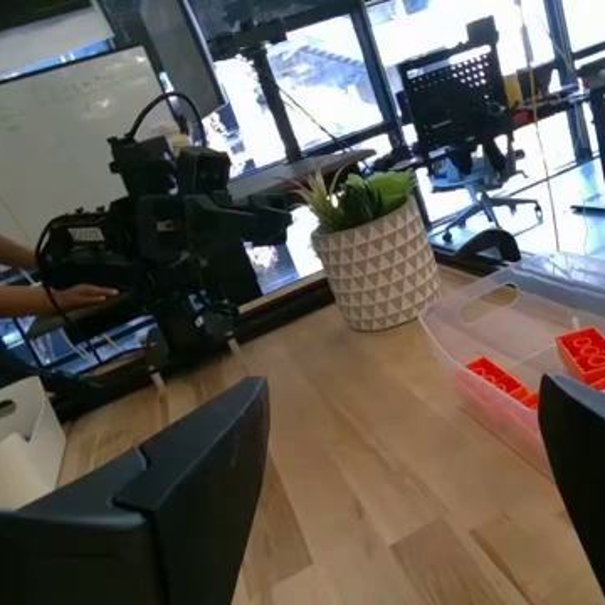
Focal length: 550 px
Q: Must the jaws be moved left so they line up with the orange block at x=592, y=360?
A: No
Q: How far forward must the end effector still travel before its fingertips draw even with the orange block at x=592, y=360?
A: 26.1cm
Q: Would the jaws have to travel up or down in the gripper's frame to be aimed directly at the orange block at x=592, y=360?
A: Down
